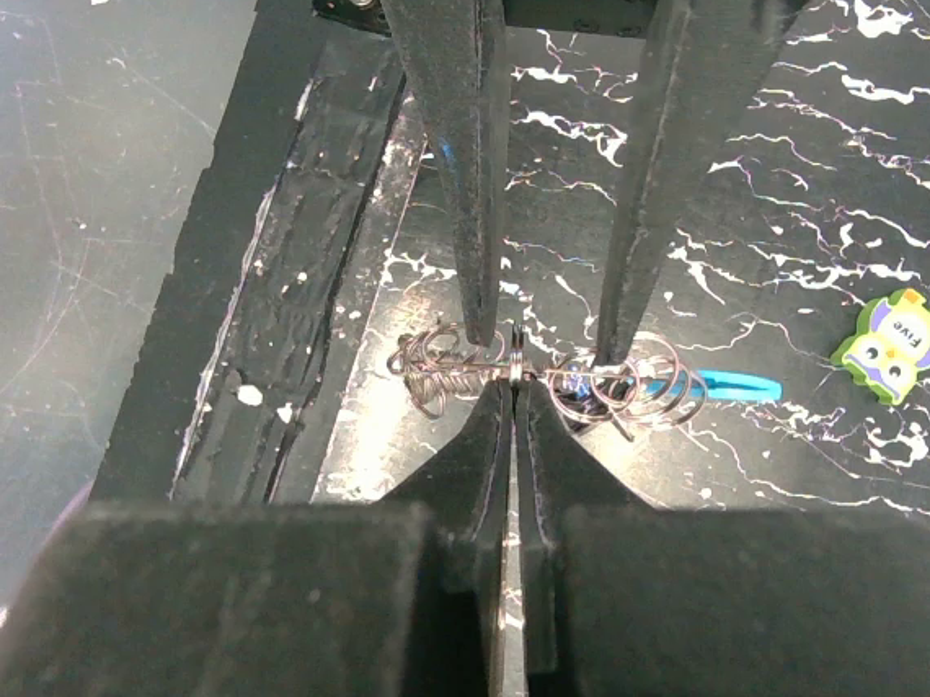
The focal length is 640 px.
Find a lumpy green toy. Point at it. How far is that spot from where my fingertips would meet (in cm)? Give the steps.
Where the fingertips would meet: pixel (516, 397), depth ≈ 14.9 cm
Lumpy green toy: pixel (893, 345), depth ≈ 42.1 cm
Forward = object depth - fingertip depth = 42.1 - 14.9 = 27.2 cm
Right of the fingertips ≈ 24.7 cm
Down from the fingertips ≈ 0.2 cm
Total distance = √(forward² + right² + down²) = √(27.2² + 24.7² + 0.2²) = 36.7 cm
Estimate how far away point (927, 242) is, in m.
0.446
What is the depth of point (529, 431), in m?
0.109
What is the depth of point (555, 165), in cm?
45.8
